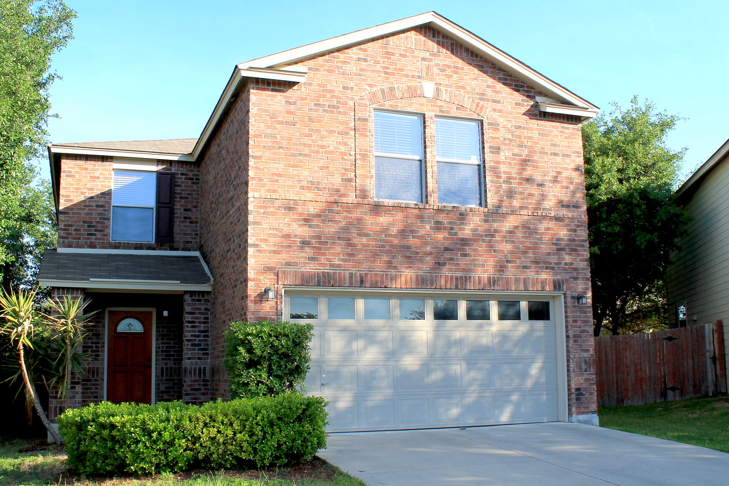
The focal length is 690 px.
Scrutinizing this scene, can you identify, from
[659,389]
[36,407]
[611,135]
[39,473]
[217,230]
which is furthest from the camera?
[611,135]

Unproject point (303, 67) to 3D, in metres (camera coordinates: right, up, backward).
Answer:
(-1.01, 2.88, -11.39)

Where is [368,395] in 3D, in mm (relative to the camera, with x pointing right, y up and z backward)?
(63, -2460, -11103)

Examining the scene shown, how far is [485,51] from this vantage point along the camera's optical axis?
40.9ft

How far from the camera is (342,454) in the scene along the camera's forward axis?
899 centimetres

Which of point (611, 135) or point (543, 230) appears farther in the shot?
point (611, 135)

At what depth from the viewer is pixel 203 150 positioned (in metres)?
14.6

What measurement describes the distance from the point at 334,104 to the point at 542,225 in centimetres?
427

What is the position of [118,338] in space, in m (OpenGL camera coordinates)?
(-4.99, -1.94, -13.88)

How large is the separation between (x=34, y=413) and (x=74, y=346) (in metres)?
4.66

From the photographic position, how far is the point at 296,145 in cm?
1122

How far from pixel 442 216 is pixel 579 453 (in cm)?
445

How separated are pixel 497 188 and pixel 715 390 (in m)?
9.08

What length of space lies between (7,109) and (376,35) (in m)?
6.44

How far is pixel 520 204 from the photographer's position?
1229 cm

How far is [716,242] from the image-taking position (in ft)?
58.6

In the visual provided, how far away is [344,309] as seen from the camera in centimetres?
1122

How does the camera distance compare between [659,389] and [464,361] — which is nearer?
[464,361]

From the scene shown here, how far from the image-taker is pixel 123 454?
7383 millimetres

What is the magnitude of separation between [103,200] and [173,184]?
1.47 meters

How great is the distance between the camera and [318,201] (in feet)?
36.6

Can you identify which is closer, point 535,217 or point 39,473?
point 39,473

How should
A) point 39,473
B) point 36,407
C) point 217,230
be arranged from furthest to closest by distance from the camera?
point 217,230
point 36,407
point 39,473
